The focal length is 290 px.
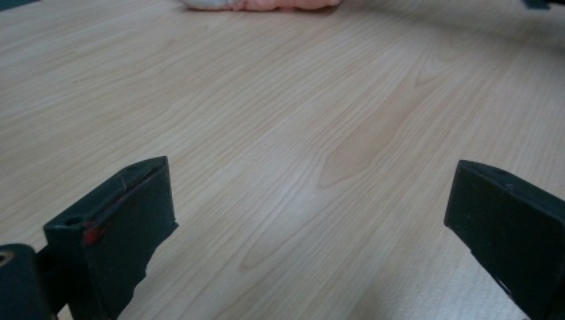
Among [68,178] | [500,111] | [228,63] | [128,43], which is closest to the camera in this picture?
[68,178]

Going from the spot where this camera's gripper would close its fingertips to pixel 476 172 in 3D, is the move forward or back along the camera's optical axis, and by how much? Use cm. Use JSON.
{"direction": "back", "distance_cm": 3.3}

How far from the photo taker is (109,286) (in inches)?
2.41

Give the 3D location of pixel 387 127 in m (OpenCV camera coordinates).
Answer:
(0.070, -0.022, 0.192)

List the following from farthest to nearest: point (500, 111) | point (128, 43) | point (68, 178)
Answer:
point (128, 43) > point (500, 111) > point (68, 178)

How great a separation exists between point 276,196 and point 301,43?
0.588 ft

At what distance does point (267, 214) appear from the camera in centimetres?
15.0

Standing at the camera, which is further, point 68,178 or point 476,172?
point 68,178

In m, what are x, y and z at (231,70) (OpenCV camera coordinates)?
(-0.044, -0.078, 0.249)

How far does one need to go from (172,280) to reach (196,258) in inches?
0.54

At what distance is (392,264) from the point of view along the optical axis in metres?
0.13

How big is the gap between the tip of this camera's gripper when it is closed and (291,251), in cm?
4.2

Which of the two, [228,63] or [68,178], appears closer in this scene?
[68,178]

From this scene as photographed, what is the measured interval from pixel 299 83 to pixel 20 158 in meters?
0.20

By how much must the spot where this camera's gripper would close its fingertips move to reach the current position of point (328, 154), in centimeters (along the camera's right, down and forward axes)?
(1.9, -1.1, 6.4)

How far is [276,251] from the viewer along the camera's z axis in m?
0.14

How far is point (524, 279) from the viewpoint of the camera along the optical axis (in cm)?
6.8

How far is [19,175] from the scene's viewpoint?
0.572 feet

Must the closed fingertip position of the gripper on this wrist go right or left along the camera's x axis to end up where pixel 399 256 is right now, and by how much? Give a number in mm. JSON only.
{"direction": "right", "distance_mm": 44}

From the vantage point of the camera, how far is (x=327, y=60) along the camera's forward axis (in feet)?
0.83

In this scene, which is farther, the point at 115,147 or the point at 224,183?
the point at 115,147

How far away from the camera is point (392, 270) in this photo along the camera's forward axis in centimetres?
12.8

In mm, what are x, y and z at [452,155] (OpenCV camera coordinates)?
(102, -3, 173)

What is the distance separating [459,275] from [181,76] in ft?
0.77

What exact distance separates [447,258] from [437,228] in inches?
0.59

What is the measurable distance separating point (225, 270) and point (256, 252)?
16 millimetres

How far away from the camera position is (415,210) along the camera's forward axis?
0.487 ft
